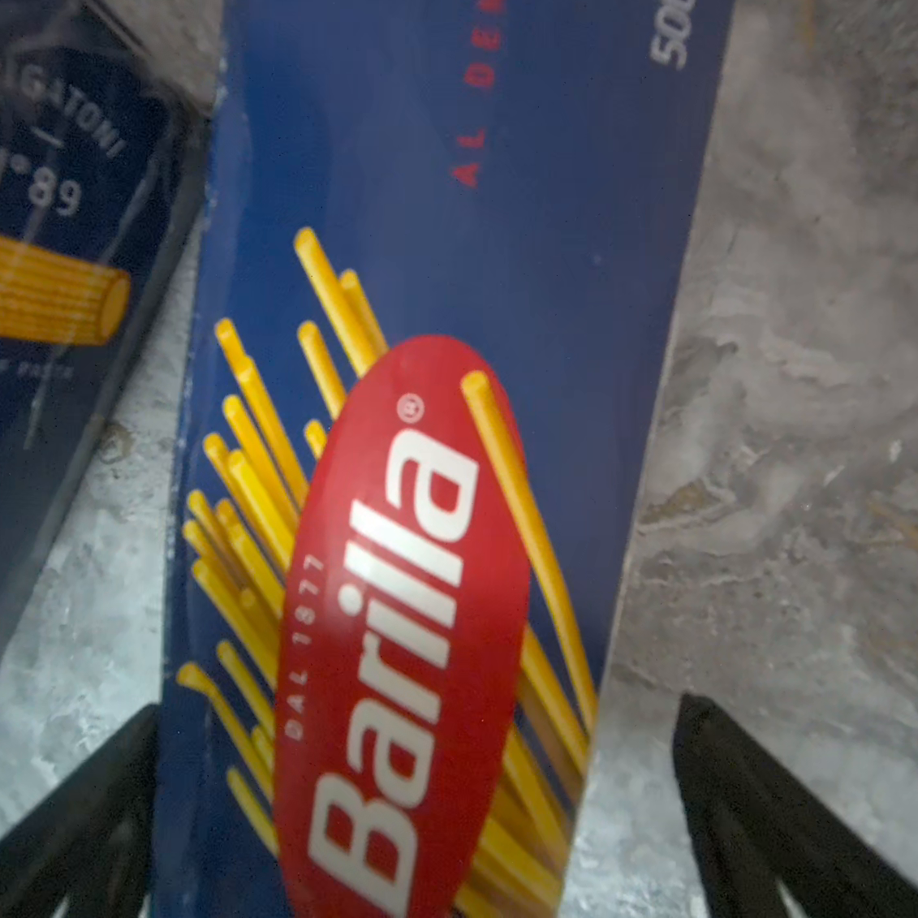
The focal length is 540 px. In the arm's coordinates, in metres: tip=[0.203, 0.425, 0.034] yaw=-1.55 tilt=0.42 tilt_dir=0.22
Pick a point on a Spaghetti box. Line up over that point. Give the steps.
Spaghetti box: pixel (465, 114)
Where the gripper would land: (413, 731)
Gap right in the picture ~ 0.009 m
Gap up in the picture ~ 0.087 m
Picture right, in the arm's axes = (cos(yaw), sin(yaw)) = (cos(-1.55), sin(-1.55)) = (0.021, -1.000)
Picture up, in the arm's axes = (-sin(yaw), cos(yaw)) = (1.000, 0.021)
Move = gap right * picture right + gap up * picture up = 0.009 * (0.021, -1.000) + 0.087 * (1.000, 0.021) = (0.087, -0.007) m
Target = tip + move = (0.203, 0.425) + (0.087, -0.007) = (0.290, 0.418) m
Length of the move = sqrt(0.087**2 + (-0.007)**2) = 0.087 m
Lined up before the move (within 0.02 m)? 0.087 >= 0.02, so no
